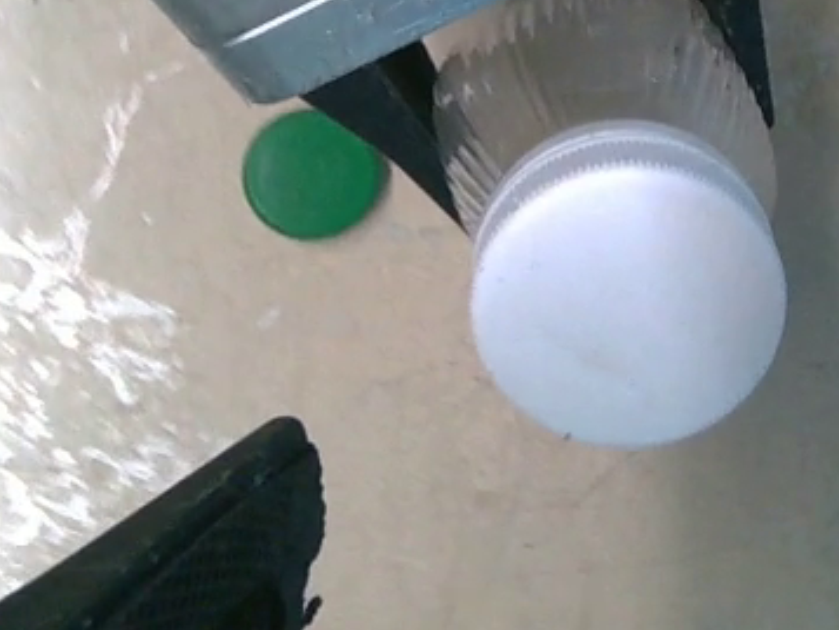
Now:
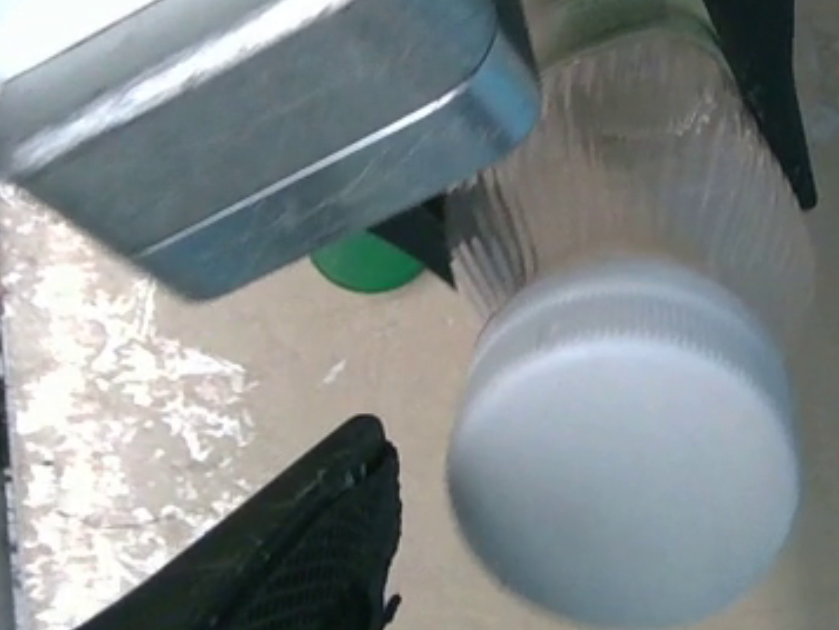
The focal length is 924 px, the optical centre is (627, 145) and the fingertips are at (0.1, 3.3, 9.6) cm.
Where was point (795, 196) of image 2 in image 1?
[757, 103]
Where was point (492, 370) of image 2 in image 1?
[513, 203]
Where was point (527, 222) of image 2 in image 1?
[508, 124]
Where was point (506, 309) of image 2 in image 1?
[513, 169]
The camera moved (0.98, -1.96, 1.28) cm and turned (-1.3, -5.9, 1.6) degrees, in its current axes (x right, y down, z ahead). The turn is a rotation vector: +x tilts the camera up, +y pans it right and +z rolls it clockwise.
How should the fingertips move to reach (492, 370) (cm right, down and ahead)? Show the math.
Match in image 1: (513, 203)
Lens distortion: small
With the camera's turn undone = (513, 203) rotated by (1.3, 5.9, -1.6) degrees = (610, 183)
Shift in y = 183 − 370 = -187 px
Pixels from centre = 183 − 145 = 38 px
Depth = (focal length × move down − pixels from centre × move ahead) ÷ shift = (924 × (-1.96) − 38 × 1.28) ÷ (-187) = (-1811.04 − 48.64) ÷ (-187) = -1859.68 ÷ (-187) = 9.9 cm
Right of the camera = (x − centre x) × depth ÷ focal length = (492 − 627) × 9.9 ÷ 924 = -1.4 cm
Down from the camera = (y − centre y) × depth ÷ focal length = (370 − 145) × 9.9 ÷ 924 = 2.4 cm
Offset = (right, down, depth) − fingertips = (-1.4, 2.4, 9.9) − (0.1, 3.3, 9.6) = (-1.5, -0.9, 0.3) cm
Between the fingers? maybe
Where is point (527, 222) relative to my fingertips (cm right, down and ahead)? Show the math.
Match in image 1: (508, 124)
Lens distortion: small
With the camera's turn undone = (508, 124) rotated by (1.3, 5.9, -1.6) degrees = (603, 105)
Shift in y = 105 − 222 = -117 px
Pixels from centre = 105 − 145 = -40 px
Depth = (focal length × move down − pixels from centre × move ahead) ÷ shift = (924 × (-1.96) − (-40) × 1.28) ÷ (-117) = (-1811.04 − (-51.2)) ÷ (-117) = -1759.84 ÷ (-117) = 15.0 cm
Right of the camera = (x − centre x) × depth ÷ focal length = (527 − 627) × 15.0 ÷ 924 = -1.6 cm
Down from the camera = (y − centre y) × depth ÷ focal length = (222 − 145) × 15.0 ÷ 924 = 1.2 cm
Offset = (right, down, depth) − fingertips = (-1.6, 1.2, 15.0) − (0.1, 3.3, 9.6) = (-1.7, -2.1, 5.4) cm
Between the fingers? no
